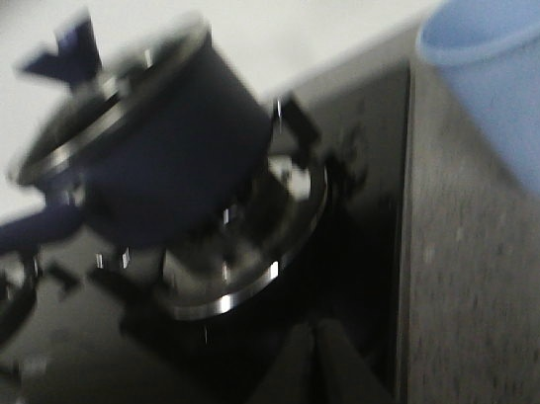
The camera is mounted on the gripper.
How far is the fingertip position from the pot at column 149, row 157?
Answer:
around 19.7cm
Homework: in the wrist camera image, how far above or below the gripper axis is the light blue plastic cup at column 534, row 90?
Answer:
up: 5.3cm
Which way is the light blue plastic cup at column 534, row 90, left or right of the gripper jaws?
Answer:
right
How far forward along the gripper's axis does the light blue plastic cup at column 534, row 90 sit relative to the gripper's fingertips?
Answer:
around 10.8cm
